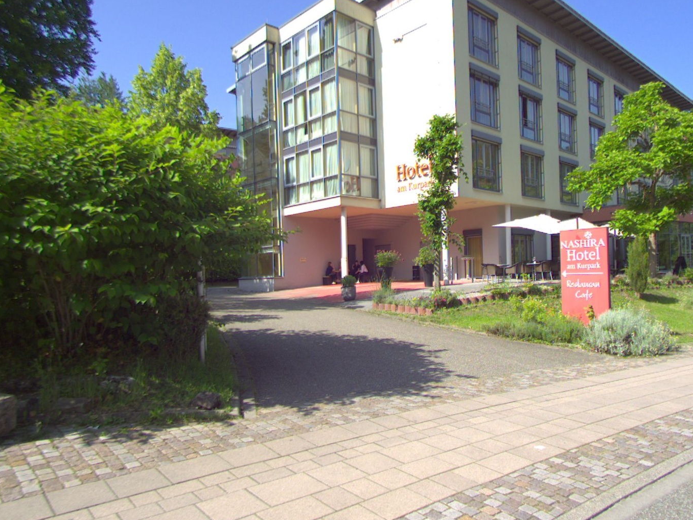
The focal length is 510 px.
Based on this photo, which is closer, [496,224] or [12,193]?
[12,193]

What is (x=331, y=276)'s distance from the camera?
92.2 ft

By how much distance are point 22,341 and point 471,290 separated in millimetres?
14066

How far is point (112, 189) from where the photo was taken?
5.11 m

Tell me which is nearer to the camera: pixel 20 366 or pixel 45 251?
pixel 45 251

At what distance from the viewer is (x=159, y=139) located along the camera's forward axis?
20.0 feet

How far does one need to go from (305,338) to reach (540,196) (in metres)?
20.5

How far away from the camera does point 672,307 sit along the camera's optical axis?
54.8 feet

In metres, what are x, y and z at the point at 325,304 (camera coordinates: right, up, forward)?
(-0.68, -1.46, 17.18)

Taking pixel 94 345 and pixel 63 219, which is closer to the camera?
pixel 63 219

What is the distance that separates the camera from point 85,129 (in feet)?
17.6

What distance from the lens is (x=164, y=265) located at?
5.89m

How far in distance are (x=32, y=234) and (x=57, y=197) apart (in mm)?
689

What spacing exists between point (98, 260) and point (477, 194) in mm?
19663

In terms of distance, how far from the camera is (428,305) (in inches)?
541

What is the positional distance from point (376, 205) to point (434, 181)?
8960 millimetres

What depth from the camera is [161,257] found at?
565cm

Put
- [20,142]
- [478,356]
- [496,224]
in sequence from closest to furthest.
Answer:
[20,142] → [478,356] → [496,224]

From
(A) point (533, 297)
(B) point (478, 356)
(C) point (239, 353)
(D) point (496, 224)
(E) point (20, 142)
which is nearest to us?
(E) point (20, 142)

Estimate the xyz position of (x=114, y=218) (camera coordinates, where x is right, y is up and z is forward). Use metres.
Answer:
(-2.20, 0.38, 4.84)

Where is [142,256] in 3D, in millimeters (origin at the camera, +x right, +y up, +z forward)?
(-2183, 27, 5473)

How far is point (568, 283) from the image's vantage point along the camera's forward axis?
12.1m

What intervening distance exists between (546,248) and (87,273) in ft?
87.8
